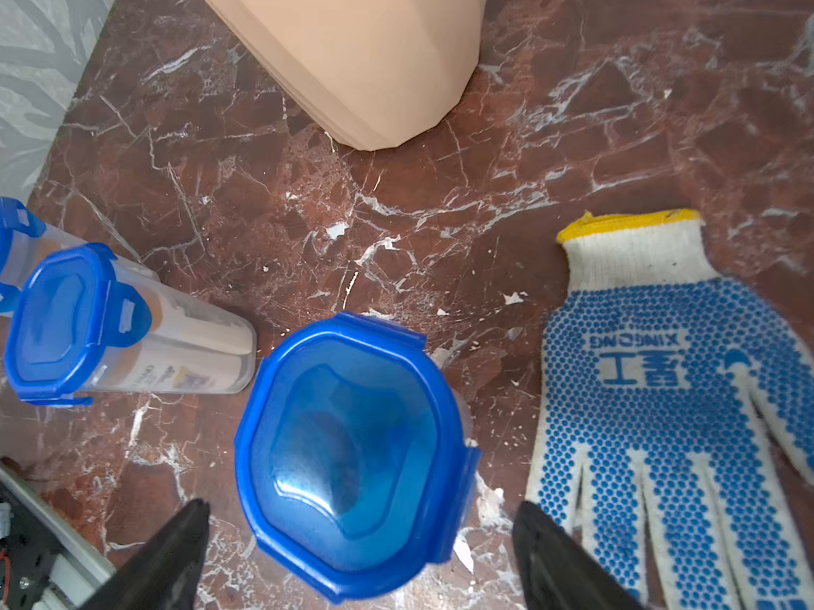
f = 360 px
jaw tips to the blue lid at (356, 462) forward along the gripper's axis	0.9 inches
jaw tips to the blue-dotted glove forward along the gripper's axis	4.7 inches
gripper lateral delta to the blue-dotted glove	right: 7.2 inches
